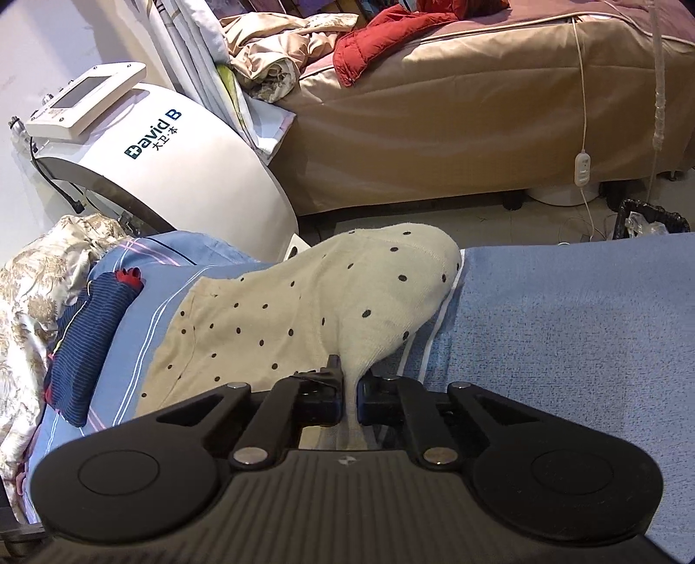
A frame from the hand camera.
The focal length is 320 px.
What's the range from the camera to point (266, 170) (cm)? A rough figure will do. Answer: 85
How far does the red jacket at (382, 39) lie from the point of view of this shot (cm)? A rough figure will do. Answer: 59
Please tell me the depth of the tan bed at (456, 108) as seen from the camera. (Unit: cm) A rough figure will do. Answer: 64
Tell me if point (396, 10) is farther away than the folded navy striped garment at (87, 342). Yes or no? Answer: yes
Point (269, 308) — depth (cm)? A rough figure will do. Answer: 21
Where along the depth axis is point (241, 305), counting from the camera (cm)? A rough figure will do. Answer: 23
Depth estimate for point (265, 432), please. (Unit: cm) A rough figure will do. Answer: 6
